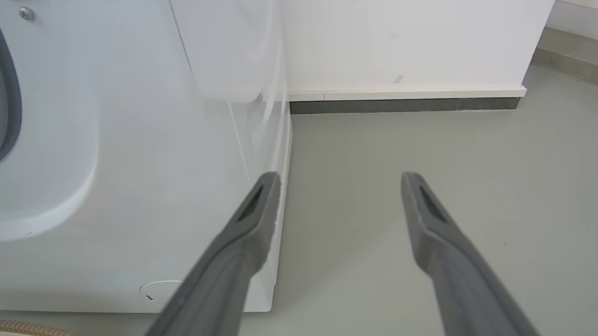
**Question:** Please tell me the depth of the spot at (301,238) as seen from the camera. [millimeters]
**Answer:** 611 mm

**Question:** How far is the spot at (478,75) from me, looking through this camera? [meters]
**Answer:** 0.790 m

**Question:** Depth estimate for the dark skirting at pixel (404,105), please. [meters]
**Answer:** 0.874 m

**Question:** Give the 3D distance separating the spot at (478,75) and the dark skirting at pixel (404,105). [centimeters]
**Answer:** 21.5 cm

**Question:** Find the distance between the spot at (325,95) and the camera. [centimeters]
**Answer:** 87.1 cm

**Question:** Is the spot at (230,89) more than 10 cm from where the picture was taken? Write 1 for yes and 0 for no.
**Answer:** 1

